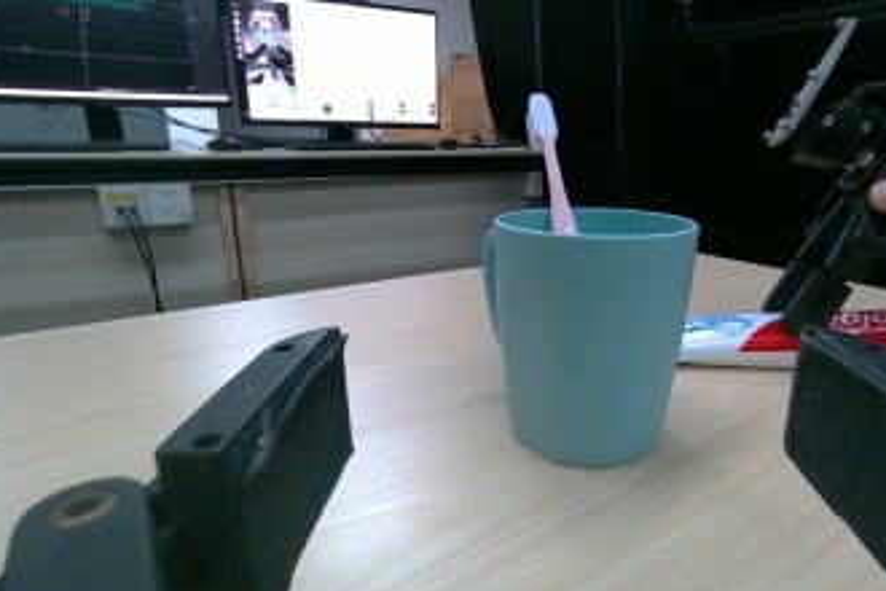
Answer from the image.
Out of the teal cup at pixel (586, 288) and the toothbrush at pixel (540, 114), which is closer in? teal cup
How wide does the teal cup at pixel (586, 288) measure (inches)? 3.0
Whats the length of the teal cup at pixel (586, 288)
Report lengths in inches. 4.9
